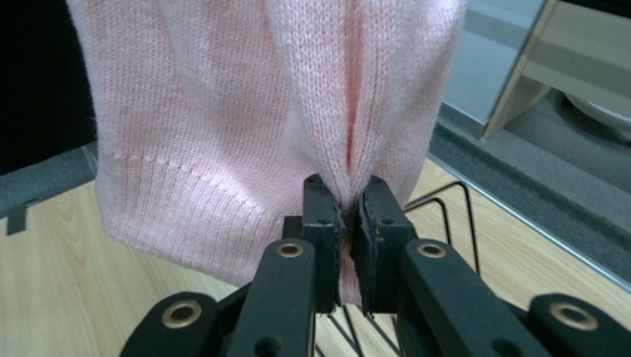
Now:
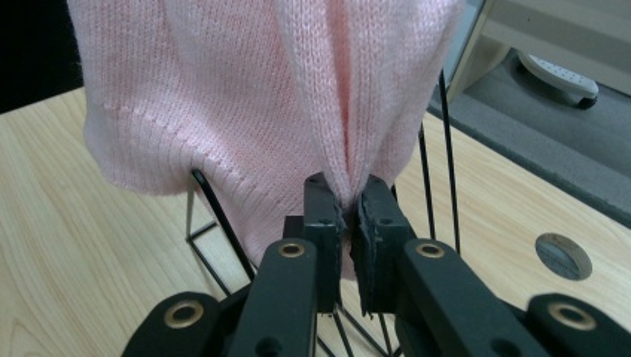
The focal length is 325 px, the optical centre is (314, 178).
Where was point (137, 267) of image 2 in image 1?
hidden
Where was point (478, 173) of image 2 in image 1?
[509, 247]
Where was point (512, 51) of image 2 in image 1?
[556, 89]
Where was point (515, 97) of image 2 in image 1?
[560, 134]
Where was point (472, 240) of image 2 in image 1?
hidden
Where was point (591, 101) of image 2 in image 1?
out of view
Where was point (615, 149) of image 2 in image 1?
out of view
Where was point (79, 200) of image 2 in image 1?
[160, 259]
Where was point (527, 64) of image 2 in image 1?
[574, 100]
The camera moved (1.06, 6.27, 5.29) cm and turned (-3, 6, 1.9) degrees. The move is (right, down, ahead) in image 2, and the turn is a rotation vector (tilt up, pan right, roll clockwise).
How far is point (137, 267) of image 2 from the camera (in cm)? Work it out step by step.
Match in image 1: hidden, so can't triangulate
Estimated depth ~ 27.9 cm
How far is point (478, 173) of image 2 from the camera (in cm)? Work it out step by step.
Match in image 1: (509, 247)
Lens distortion: small
Corrected for the turn = (509, 247) rotated by (3, -6, -1.9) degrees = (466, 221)
Disparity in y = 221 - 173 = 48 px
Pixels from centre = 221 - 178 = 43 px
Depth = (focal length * move down - pixels from centre * move ahead) / disparity = (325 * 6.27 - 43 * 5.29) / 48 = (2037.75 - 227.47) / 48 = 1810.28 / 48 = 37.7 cm
